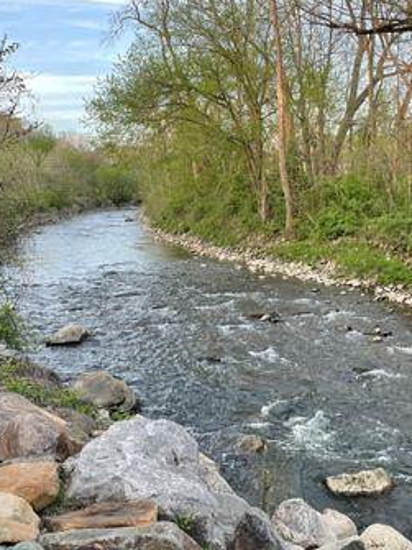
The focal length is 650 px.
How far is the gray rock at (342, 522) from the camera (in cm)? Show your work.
Edge pixels: (328, 508), (347, 538)
Physical size ~ 24.3 cm
Apparent size = sqrt((347 - 328)**2 + (538 - 508)**2) = 36 px
Distance from the camera = focal length * physical size / apparent size = 650 * 24.3 / 36 = 438.8 cm
